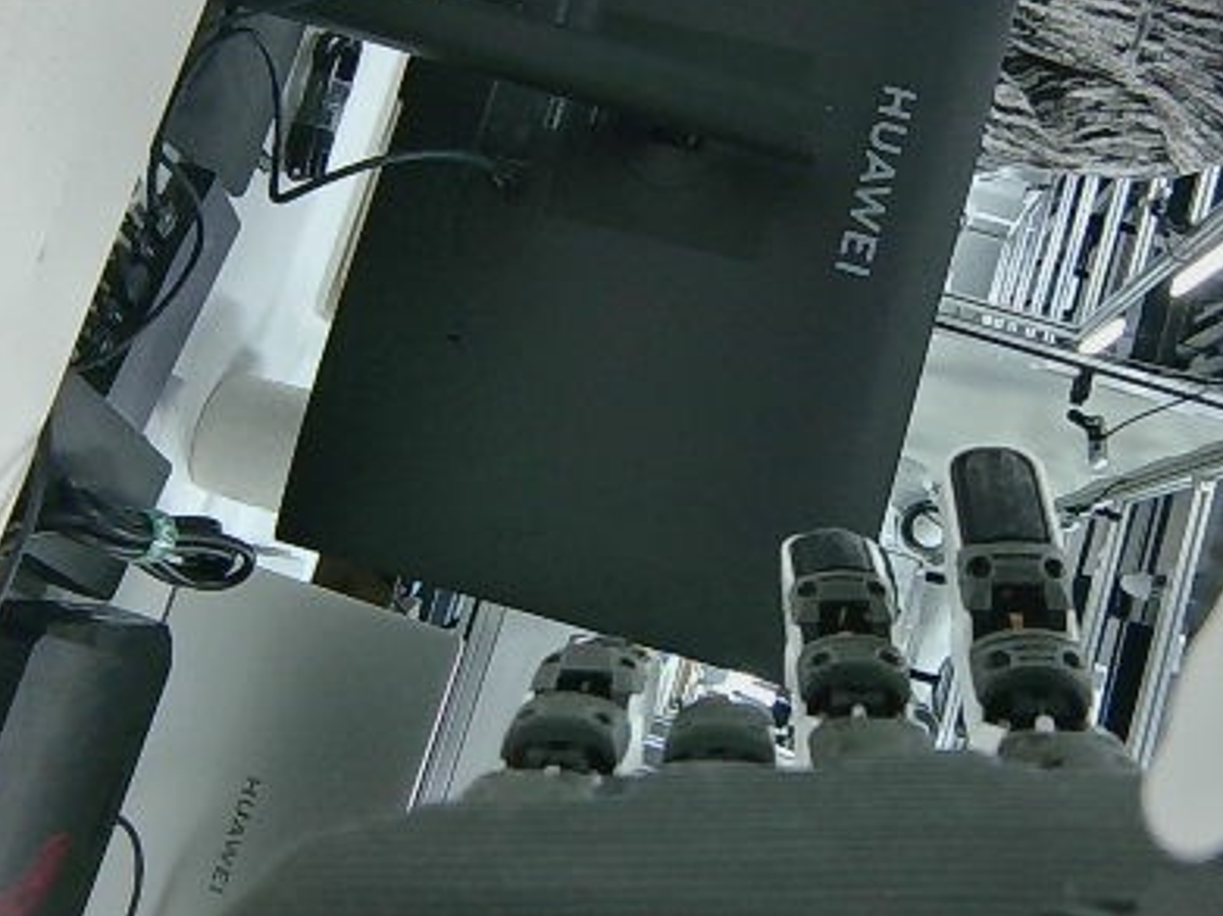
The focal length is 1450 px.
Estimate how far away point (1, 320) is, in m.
0.525
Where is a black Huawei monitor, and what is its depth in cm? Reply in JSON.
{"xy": [620, 370], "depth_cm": 75.8}
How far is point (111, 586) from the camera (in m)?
0.779
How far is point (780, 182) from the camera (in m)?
0.772
